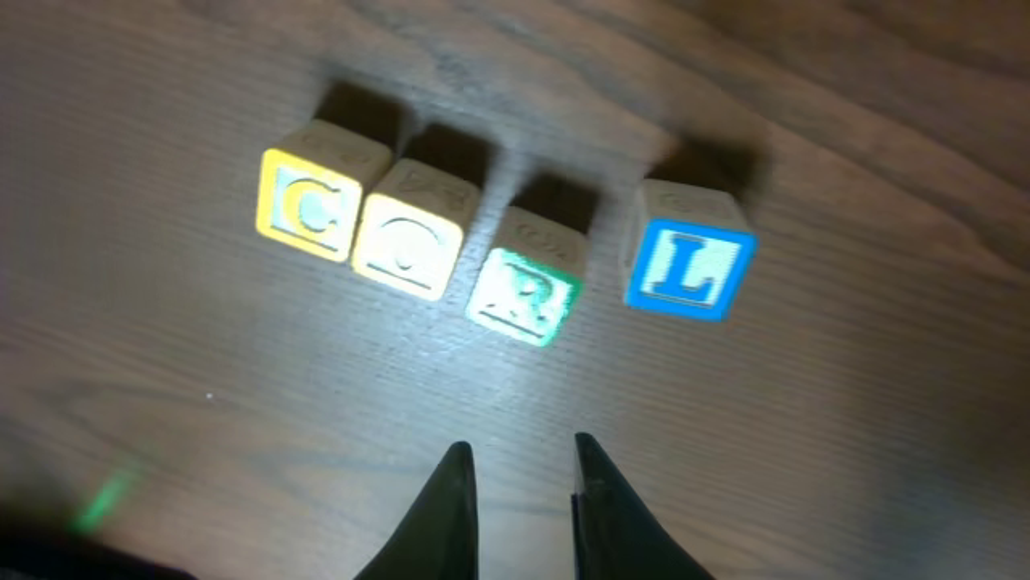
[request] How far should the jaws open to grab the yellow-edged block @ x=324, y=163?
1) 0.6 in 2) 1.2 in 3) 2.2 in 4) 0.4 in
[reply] 2
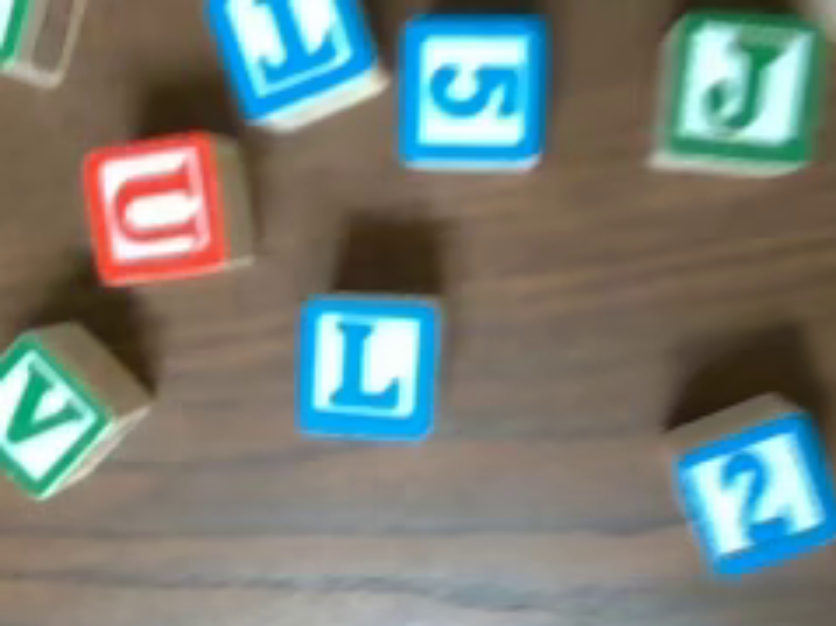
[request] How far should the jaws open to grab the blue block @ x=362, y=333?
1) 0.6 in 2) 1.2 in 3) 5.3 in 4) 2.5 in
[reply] 2
